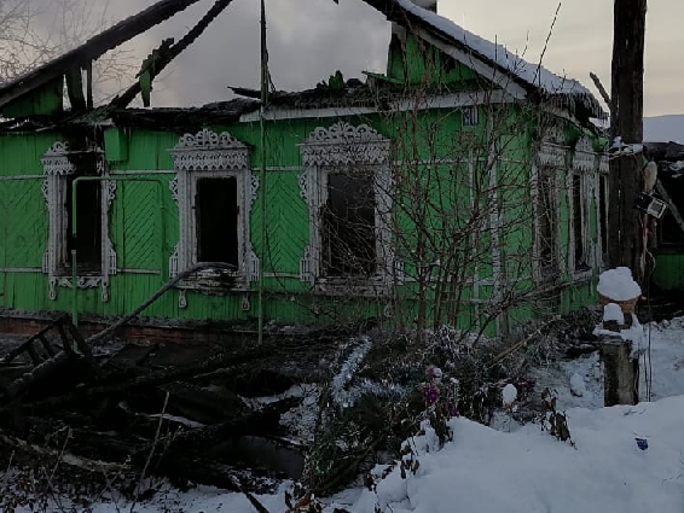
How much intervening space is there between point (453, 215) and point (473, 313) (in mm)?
2788

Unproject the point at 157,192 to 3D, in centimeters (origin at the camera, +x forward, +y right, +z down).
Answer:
(1091, -285, -99)

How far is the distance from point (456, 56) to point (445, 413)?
5.23 meters

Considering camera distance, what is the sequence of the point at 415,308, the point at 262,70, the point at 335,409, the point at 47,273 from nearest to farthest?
the point at 335,409 → the point at 415,308 → the point at 262,70 → the point at 47,273

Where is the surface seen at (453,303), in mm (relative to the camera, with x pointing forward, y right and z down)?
(6422, 975, 403)

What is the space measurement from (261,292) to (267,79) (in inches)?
118

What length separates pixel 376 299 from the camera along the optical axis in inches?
351

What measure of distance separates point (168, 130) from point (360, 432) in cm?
662

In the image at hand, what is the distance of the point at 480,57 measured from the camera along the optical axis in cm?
836

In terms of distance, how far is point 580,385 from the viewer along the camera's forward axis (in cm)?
914

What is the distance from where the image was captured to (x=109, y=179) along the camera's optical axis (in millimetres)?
11189

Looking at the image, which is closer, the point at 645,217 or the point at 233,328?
the point at 645,217

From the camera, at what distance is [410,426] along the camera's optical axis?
4.79 metres

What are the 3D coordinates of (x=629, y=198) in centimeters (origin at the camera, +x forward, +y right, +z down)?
(619, 243, -50)

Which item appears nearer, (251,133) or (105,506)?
(105,506)

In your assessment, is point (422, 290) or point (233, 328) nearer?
point (422, 290)

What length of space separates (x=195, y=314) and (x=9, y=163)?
15.0 ft

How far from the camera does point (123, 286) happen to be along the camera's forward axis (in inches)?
443

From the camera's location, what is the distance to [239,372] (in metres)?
7.86

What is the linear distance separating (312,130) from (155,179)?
275 centimetres

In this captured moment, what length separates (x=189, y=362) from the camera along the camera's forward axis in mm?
8366

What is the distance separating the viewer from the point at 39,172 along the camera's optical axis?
11.9 metres

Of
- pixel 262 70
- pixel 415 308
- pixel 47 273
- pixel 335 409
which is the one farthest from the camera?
pixel 47 273
